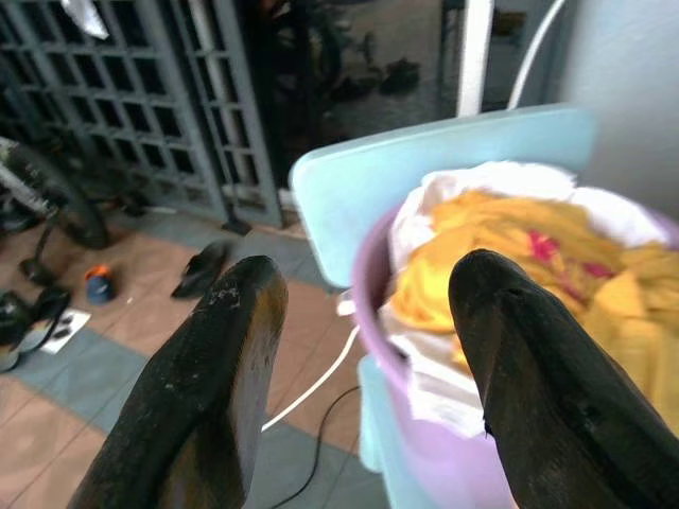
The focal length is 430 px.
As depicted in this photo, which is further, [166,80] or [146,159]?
[146,159]

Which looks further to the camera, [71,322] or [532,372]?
[71,322]

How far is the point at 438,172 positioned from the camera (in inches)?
19.62

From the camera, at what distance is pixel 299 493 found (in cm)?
83.7

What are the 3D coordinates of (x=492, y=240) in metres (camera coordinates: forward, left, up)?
(0.371, -0.130, 0.012)

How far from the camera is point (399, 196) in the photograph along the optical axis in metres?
0.518

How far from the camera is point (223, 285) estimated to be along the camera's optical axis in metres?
0.080

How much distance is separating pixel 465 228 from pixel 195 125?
1015mm

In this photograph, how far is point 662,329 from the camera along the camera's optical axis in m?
0.306

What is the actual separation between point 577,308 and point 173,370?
350mm

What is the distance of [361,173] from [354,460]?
629 millimetres

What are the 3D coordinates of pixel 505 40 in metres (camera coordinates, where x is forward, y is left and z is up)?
(0.885, -0.340, 0.443)

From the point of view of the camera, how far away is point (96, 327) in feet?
3.742

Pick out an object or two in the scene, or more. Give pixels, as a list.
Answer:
- purple basin (451,458)

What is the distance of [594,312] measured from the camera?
1.098 feet

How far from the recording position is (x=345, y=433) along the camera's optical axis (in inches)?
35.35

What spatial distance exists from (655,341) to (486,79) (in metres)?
0.799
